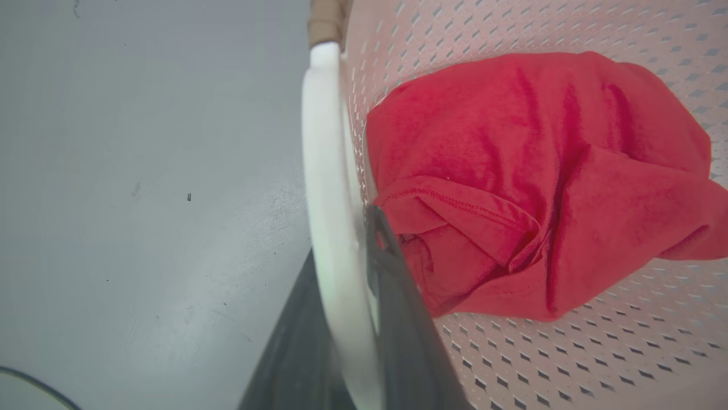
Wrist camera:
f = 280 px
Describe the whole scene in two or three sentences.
A crumpled red cloth lies inside a pale basket with a pattern of small holes. The basket's white rim curves down the middle of the view, with dark gripper fingers on either side of it. To the left is a plain grey surface with a few specks and part of a dark cable.
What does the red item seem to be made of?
Soft fabric.
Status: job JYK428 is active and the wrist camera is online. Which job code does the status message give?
The job code is JYK428.
Check whether point (503,195) lies at a greater depth than point (85,23).
no
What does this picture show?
It shows a gripper at the rim of a pale, perforated basket that holds a crumpled red cloth.
